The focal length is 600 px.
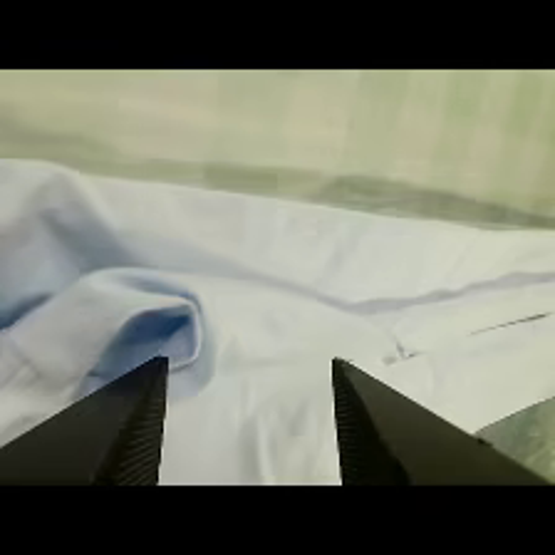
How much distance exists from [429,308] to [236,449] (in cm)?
16.3

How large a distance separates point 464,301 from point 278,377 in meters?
0.18

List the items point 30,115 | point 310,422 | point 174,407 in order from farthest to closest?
point 310,422
point 174,407
point 30,115

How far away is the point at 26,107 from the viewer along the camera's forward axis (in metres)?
0.17

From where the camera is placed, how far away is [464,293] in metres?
0.41

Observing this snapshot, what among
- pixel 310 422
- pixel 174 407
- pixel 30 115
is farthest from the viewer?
pixel 310 422

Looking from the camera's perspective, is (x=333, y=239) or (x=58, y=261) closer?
(x=58, y=261)

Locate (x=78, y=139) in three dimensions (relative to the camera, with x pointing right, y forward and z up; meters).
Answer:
(-0.057, 0.188, 0.046)

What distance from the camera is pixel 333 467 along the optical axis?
364 millimetres

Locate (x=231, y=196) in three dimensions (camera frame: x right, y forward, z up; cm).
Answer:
(-1.1, 23.7, 3.6)

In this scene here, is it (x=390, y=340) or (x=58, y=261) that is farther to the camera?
(x=390, y=340)

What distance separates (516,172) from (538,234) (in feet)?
0.29

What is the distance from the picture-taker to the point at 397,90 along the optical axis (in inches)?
11.22

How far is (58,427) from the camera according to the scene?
0.265 ft

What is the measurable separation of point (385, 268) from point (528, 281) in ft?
0.69

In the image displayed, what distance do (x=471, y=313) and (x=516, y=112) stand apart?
0.14 meters

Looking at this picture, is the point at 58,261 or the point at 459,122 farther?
the point at 459,122

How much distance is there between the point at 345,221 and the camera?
29.2cm

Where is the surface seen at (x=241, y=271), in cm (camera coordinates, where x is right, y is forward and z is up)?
(-0.7, 25.3, 0.7)

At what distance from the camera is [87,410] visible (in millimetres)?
88

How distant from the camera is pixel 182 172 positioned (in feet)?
0.72

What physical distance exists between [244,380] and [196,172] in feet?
0.35

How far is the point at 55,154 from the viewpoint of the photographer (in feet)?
0.61
